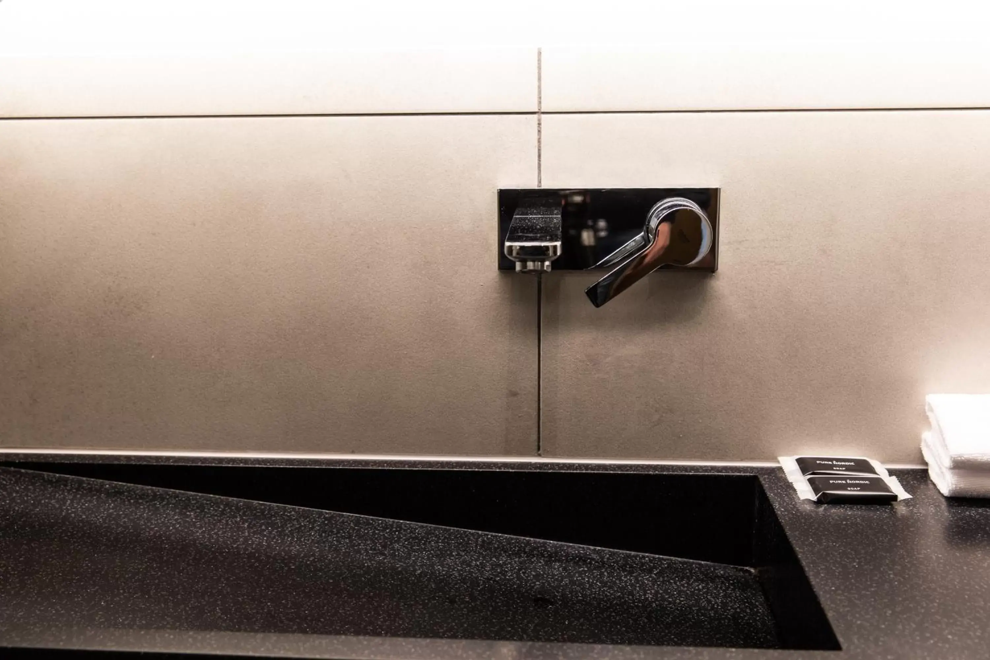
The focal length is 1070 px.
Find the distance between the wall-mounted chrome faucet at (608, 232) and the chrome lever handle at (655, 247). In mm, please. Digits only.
73
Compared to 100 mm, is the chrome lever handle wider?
no
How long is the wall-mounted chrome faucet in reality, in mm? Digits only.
202
